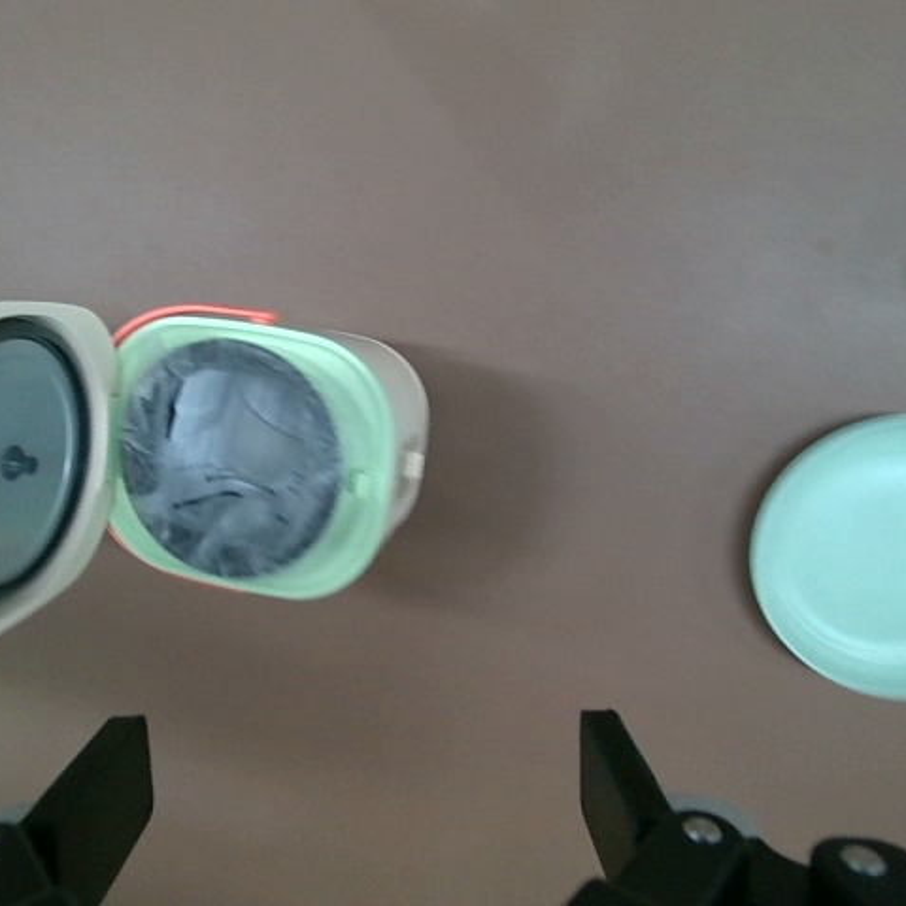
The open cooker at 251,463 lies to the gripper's left.
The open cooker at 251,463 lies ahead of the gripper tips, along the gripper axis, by 9.9 inches.
